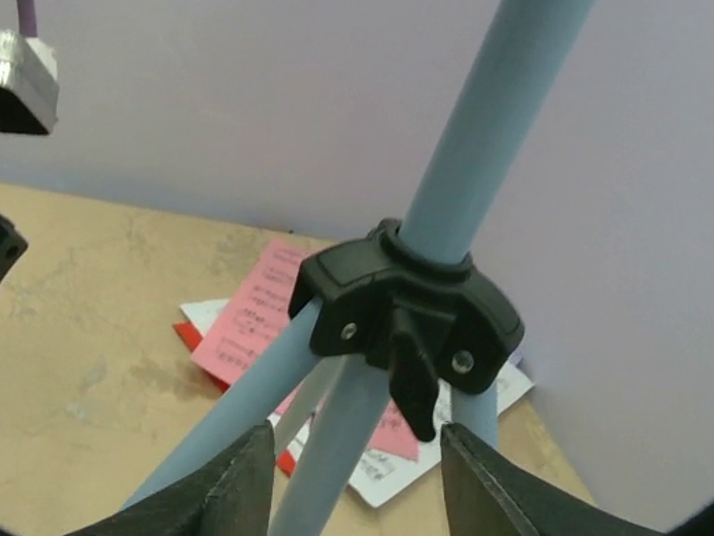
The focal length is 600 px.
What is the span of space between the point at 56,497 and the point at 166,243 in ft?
1.106

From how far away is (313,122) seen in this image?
736 mm

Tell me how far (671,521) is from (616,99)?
0.411 m

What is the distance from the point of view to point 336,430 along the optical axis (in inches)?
7.36

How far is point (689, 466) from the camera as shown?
48.2 centimetres

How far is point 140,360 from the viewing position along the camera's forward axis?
19.82 inches

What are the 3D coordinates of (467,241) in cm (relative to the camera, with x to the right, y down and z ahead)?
(2.9, -0.7, 16.0)

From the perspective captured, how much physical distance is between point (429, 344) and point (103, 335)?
1.399 feet

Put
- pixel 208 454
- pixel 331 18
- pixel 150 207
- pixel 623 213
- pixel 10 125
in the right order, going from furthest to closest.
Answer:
pixel 150 207 → pixel 331 18 → pixel 623 213 → pixel 10 125 → pixel 208 454

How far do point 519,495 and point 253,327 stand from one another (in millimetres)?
513

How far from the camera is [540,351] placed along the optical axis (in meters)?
0.662

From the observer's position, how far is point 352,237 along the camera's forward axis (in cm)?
84.2

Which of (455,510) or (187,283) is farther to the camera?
(187,283)

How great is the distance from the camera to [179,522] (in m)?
0.077

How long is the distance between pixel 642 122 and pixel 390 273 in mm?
532

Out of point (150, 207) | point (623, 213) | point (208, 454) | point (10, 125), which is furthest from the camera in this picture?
point (150, 207)

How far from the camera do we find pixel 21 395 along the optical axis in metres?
0.433

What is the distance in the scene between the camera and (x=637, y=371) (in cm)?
54.5

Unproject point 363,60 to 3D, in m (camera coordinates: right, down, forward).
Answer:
(0.007, -0.243, 0.711)

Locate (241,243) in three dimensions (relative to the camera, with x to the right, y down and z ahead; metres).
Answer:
(-0.138, -0.029, 0.723)

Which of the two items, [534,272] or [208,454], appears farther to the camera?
[534,272]

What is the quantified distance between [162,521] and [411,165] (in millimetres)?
754

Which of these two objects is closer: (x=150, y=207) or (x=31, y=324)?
(x=31, y=324)
